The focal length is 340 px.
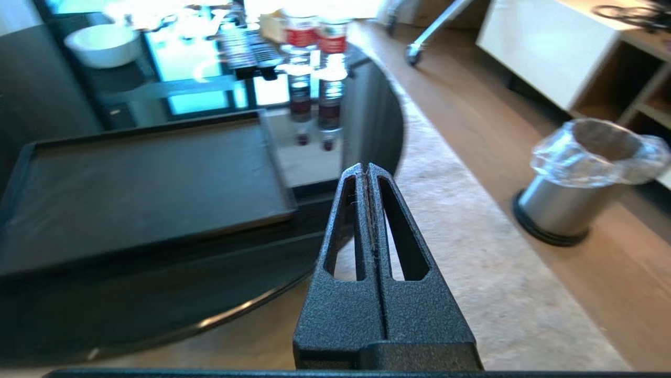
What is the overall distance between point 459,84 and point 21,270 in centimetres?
171.1

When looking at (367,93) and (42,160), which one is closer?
(42,160)

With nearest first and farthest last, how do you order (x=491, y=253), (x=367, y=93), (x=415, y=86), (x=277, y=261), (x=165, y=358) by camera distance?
(x=277, y=261) < (x=367, y=93) < (x=165, y=358) < (x=491, y=253) < (x=415, y=86)

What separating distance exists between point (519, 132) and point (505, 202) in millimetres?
452

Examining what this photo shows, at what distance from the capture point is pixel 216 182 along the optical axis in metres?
0.478

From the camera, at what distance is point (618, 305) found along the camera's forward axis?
0.899m

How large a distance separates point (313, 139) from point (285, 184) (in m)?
0.133

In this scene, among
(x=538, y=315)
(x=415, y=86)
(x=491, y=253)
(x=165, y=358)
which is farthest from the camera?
(x=415, y=86)

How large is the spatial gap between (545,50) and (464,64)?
46.4 cm

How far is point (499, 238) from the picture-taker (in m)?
1.024

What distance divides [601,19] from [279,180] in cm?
133.6

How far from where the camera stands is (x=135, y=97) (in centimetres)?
63.7

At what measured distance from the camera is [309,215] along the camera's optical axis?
457 mm

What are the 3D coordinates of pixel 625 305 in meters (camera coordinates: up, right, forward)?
(-0.286, 0.766, 0.900)

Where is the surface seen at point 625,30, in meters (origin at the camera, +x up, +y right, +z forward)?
(0.540, 0.942, 1.106)

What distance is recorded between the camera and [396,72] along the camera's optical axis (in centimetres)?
171.3

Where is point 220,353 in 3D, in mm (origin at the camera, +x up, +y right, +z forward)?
(-353, -259, 779)

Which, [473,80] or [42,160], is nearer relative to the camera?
[42,160]

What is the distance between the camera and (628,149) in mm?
906

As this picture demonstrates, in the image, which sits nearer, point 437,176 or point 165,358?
point 165,358

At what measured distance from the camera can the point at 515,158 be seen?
130.4cm

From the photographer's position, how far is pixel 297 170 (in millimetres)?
527

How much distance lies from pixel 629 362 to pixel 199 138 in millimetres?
1054
